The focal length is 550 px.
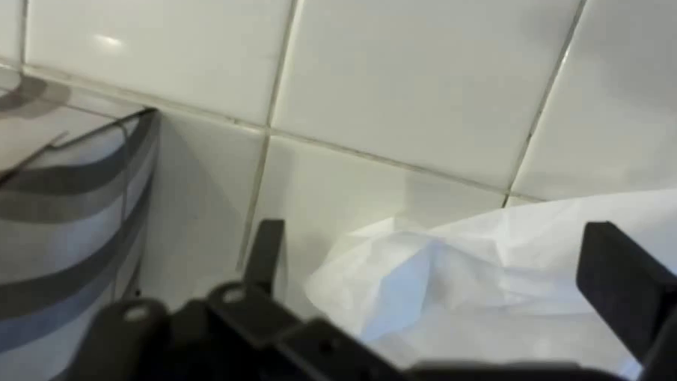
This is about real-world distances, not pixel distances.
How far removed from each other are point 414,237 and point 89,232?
131 mm

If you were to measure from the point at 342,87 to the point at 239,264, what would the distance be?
10.1cm

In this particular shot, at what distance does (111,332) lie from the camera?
10.2 cm

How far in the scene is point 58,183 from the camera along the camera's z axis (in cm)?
16.8

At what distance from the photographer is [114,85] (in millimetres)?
241

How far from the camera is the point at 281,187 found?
0.830 feet

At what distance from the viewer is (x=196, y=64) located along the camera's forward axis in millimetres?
235

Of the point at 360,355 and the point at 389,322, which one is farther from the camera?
the point at 389,322

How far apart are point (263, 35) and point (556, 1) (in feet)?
0.390

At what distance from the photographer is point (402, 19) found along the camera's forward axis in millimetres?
223

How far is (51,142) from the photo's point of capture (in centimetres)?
17.7

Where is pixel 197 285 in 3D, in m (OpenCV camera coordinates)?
(-0.070, 0.047, 0.274)

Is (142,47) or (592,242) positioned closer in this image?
(592,242)

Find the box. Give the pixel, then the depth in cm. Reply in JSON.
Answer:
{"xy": [46, 222], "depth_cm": 16.6}

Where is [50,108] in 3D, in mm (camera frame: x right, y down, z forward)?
(-108, -31, 204)

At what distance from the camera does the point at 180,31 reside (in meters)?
0.231

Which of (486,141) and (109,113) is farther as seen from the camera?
(486,141)

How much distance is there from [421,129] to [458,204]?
4.0cm
